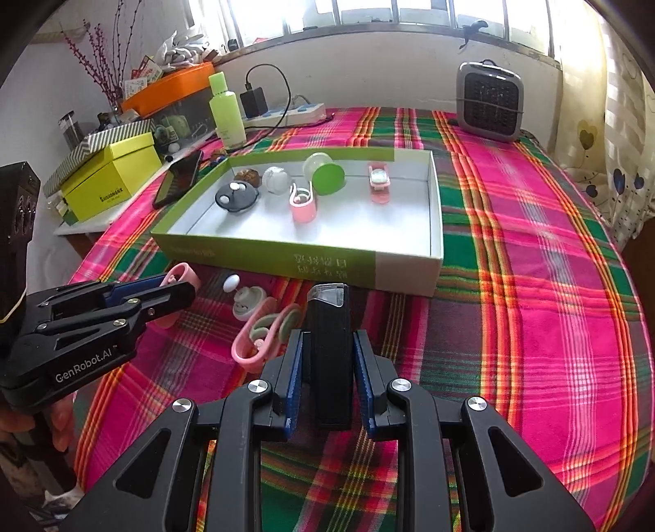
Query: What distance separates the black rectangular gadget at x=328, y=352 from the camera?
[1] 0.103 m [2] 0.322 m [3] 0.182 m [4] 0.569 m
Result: [1] 0.103 m
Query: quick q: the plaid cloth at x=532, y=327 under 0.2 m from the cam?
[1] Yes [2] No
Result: [1] Yes
